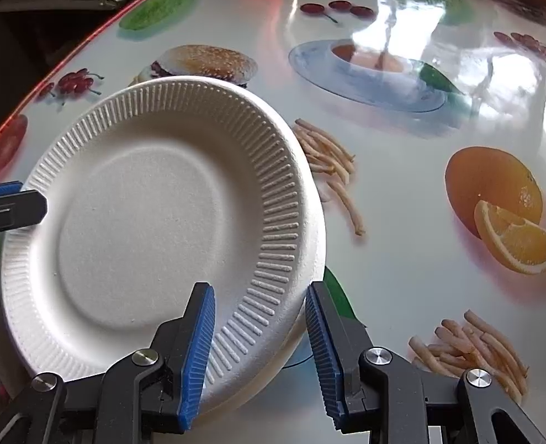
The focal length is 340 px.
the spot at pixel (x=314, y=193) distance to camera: 12.8 cm
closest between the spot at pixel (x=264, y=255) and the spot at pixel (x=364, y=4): the spot at pixel (x=264, y=255)
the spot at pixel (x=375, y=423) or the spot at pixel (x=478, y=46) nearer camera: the spot at pixel (x=375, y=423)
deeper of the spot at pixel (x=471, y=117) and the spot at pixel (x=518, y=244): the spot at pixel (x=471, y=117)
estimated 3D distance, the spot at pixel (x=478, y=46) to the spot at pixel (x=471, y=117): 9.2 cm
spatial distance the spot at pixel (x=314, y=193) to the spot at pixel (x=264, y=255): 3.0 cm
